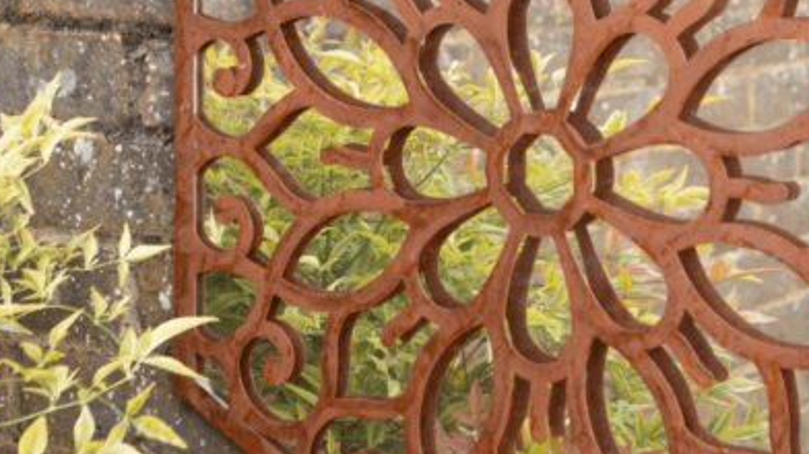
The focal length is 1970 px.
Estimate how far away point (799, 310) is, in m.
2.088
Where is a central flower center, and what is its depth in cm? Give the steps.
Location: (539, 174)
Endpoints: (533, 135), (545, 211)
Apparent span = √((545 - 533)² + (211 - 135)²) = 77 px
True span ≈ 5.8 cm
Distance = focal length × true span / apparent span = 1970 × 5.8 / 77 = 148.4 cm
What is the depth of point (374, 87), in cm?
147.1
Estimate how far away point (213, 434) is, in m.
1.402
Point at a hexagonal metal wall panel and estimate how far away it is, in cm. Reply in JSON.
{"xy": [531, 199], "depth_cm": 128.4}
